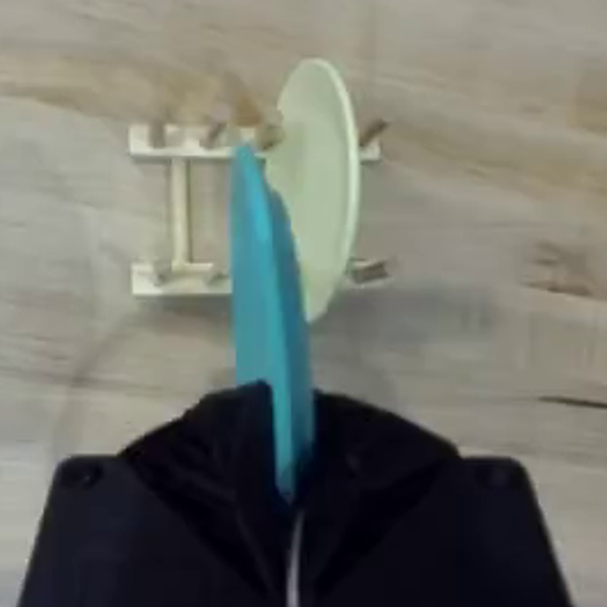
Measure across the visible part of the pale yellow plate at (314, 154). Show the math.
Real size ~ 11.0 cm
Edges: (306, 60), (322, 314)
Size in the image = sqrt((322 - 306)**2 + (314 - 60)**2) = 255 px
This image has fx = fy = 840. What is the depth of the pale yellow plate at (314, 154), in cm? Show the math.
Distance from the camera = focal length * real size / size in the image = 840 * 11.0 / 255 = 36.2 cm
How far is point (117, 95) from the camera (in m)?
0.420
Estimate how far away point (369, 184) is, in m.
0.441
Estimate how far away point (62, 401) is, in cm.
41.5
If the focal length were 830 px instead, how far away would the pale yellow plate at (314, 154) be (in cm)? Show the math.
Distance from the camera = focal length * real size / size in the image = 830 * 11.0 / 255 = 35.8 cm
